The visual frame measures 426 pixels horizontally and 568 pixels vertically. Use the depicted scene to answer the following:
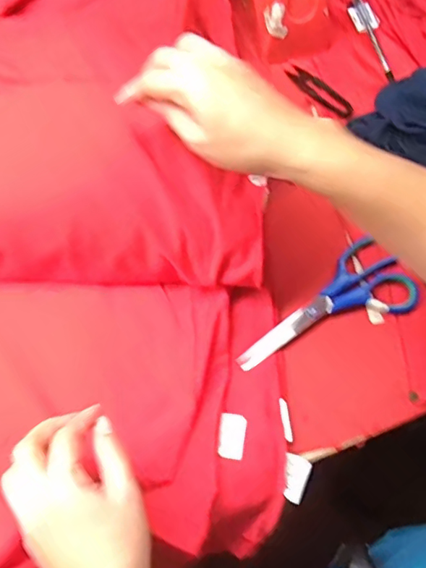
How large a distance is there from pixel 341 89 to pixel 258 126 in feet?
0.968

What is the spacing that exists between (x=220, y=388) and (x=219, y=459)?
0.183 feet

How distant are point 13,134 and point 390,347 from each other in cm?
37.2

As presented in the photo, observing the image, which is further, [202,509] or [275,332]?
[275,332]

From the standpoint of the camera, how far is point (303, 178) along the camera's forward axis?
33.6 centimetres

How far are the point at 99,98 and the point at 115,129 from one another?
30 millimetres

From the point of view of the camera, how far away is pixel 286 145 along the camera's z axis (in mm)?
330

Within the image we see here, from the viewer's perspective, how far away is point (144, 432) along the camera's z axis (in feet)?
1.481

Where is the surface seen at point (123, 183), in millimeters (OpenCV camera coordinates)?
(-71, -80, 419)

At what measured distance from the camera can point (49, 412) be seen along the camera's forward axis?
0.462 m

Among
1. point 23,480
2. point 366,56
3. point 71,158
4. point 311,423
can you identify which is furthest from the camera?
point 366,56

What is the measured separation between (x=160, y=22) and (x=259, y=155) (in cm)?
23.6

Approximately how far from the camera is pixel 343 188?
13.28 inches

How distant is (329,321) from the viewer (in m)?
0.496

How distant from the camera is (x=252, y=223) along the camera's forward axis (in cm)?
43.1

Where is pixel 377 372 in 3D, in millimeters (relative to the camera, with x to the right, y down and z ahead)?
(147, 78, 483)

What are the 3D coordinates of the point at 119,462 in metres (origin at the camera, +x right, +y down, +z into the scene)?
(-0.061, 0.117, 0.360)

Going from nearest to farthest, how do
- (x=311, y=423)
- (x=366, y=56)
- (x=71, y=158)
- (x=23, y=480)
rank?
(x=23, y=480) → (x=71, y=158) → (x=311, y=423) → (x=366, y=56)

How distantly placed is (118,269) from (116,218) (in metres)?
0.058

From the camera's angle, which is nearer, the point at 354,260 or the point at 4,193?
the point at 4,193

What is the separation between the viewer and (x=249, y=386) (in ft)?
1.549

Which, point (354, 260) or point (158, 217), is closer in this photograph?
point (158, 217)

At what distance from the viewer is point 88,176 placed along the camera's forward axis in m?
0.413
